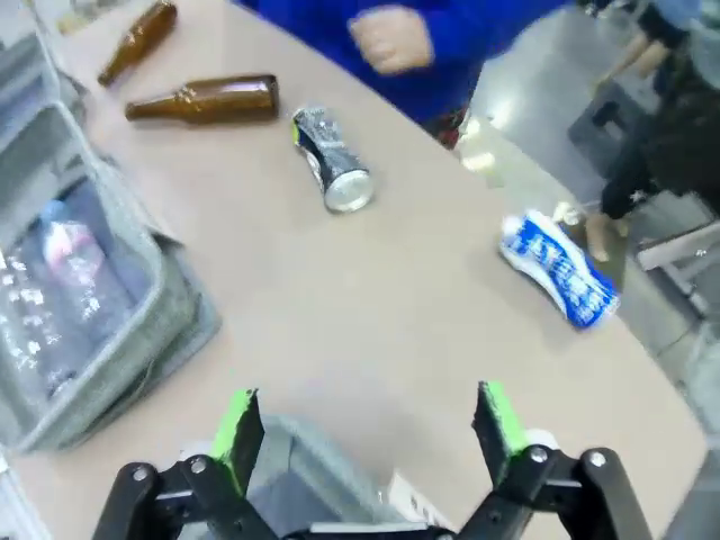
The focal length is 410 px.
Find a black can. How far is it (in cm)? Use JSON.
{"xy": [329, 171], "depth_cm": 37.4}
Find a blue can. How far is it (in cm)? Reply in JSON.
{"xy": [561, 271], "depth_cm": 35.3}
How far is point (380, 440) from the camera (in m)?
0.319
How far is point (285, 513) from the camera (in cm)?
28.2
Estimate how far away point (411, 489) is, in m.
0.297
